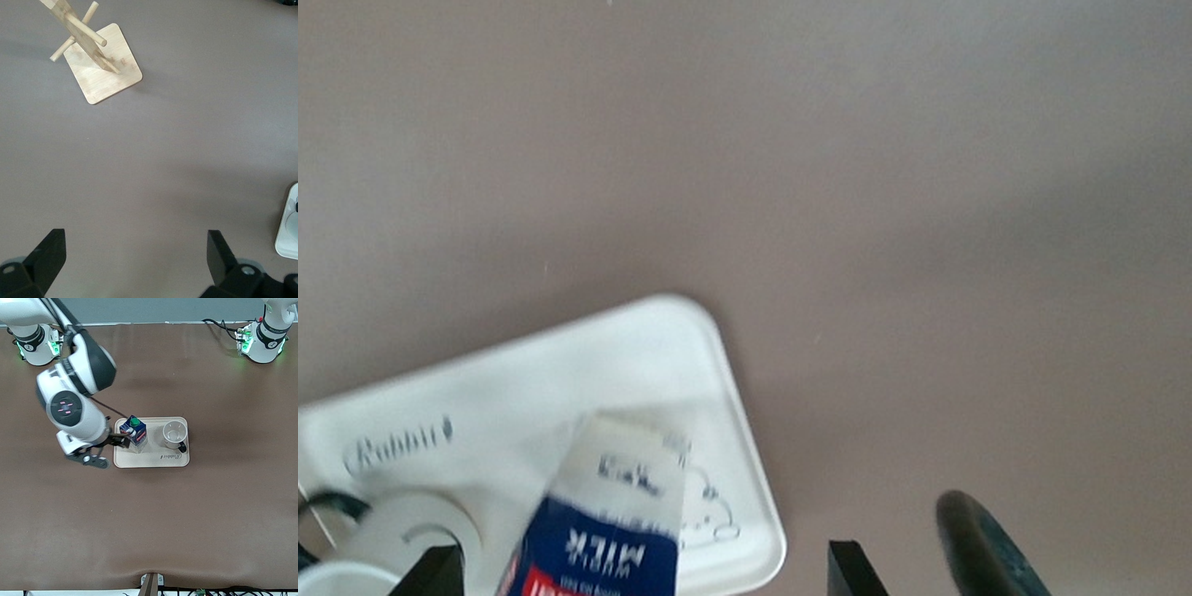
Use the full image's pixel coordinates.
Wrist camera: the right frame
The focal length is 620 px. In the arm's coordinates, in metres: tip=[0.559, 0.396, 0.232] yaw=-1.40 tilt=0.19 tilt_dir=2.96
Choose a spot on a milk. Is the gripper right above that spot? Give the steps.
Milk: at (596, 582)
Spot straight below the gripper: (689, 315)
Offset right in the picture ≈ -0.029 m
Offset up in the picture ≈ -0.064 m
Picture right, in the arm's axes = (cos(yaw), sin(yaw)) = (cos(-1.40), sin(-1.40)) = (0.170, -0.985)
Picture up, in the arm's axes = (-sin(yaw), cos(yaw)) = (0.985, 0.170)
Move = offset right × picture right + offset up × picture up = -0.029 × (0.170, -0.985) + (-0.064) × (0.985, 0.170) = (-0.068, 0.018) m
Target = tip + move = (0.559, 0.396) + (-0.068, 0.018) = (0.491, 0.414) m
Distance to move = √((-0.068)² + 0.018²) = 0.070 m
Lined up (within 0.02 m)? 0.070 ≥ 0.02, so no
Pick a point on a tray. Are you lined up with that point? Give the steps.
Tray: at (633, 358)
Spot straight below the gripper: (689, 315)
Offset right in the picture ≈ -0.036 m
Offset up in the picture ≈ -0.027 m
Picture right, in the arm's axes = (cos(yaw), sin(yaw)) = (cos(-1.40), sin(-1.40)) = (0.170, -0.985)
Picture up, in the arm's axes = (-sin(yaw), cos(yaw)) = (0.985, 0.170)
Move = offset right × picture right + offset up × picture up = -0.036 × (0.170, -0.985) + (-0.027) × (0.985, 0.170) = (-0.033, 0.031) m
Target = tip + move = (0.559, 0.396) + (-0.033, 0.031) = (0.526, 0.427) m
Distance to move = √((-0.033)² + 0.031²) = 0.045 m
Lined up (within 0.02 m)? 0.045 ≥ 0.02, so no
